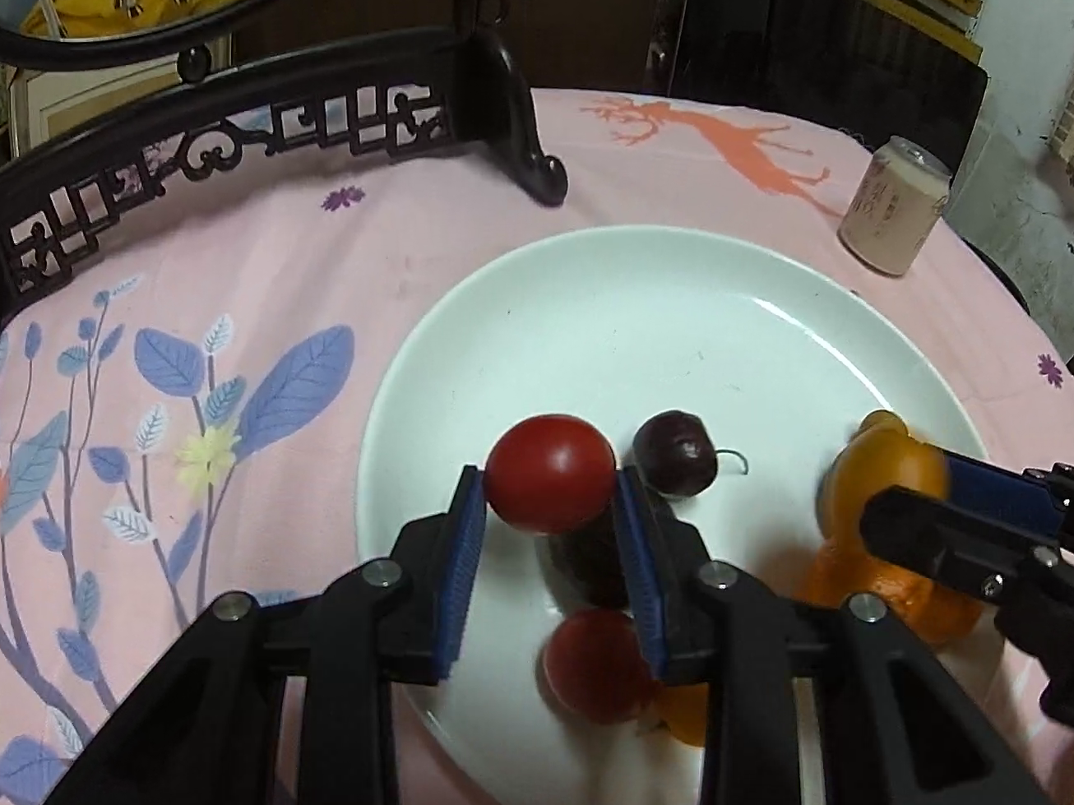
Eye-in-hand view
<question>Roughly how far is the white plate located at [608, 327] from the dark fruit located at [677, 460] in the actual scene (centimeters)?</question>
<answer>About 7.8 cm apart.</answer>
<question>Would a ruler show the red tomato located at [548, 479] as wider than 2 cm? (Y/N)</question>
<answer>Y</answer>
<question>Compute the depth of the red tomato located at [548, 479] in camera coordinates. (Unit: centimeters)</question>
<answer>Looks like 10.9 cm.</answer>
<question>Estimate the distance from the camera to the white plate located at [608, 327]. (Unit: centimeters)</question>
<answer>The white plate located at [608, 327] sits about 21.6 cm away.</answer>
